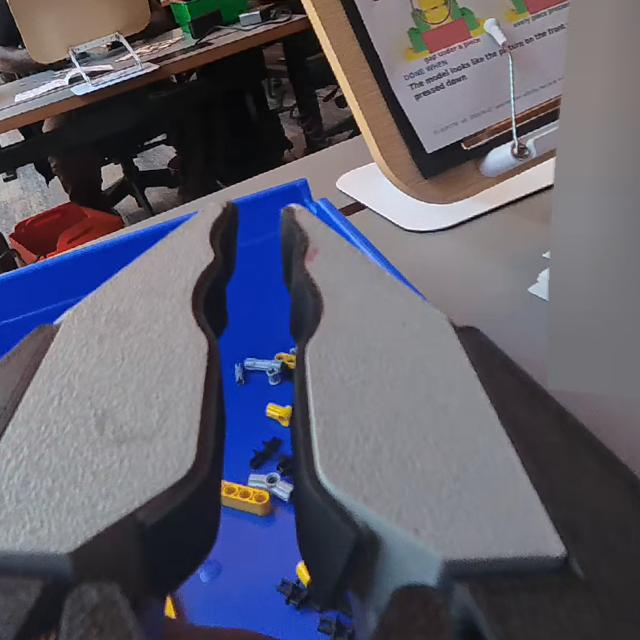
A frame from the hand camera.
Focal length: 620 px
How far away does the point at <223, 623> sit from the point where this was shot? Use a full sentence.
From the lens, the point at <223, 623> is about 247 mm away.

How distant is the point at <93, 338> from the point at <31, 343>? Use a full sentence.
The 3D distance between the point at <31, 343> and the point at <93, 338> comes to 9 mm.

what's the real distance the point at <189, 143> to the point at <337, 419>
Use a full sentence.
The estimated distance from the point at <337, 419> to the point at <189, 143> is 2244 mm.

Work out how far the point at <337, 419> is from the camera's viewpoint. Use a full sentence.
The camera depth at the point at <337, 419> is 81 mm.

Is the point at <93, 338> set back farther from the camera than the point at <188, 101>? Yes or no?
No.

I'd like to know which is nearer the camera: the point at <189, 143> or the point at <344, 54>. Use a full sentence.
Of the point at <189, 143> and the point at <344, 54>, the one in front from the camera's view is the point at <344, 54>.

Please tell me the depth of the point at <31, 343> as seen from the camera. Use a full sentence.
The point at <31, 343> lies at roughly 88 mm from the camera.

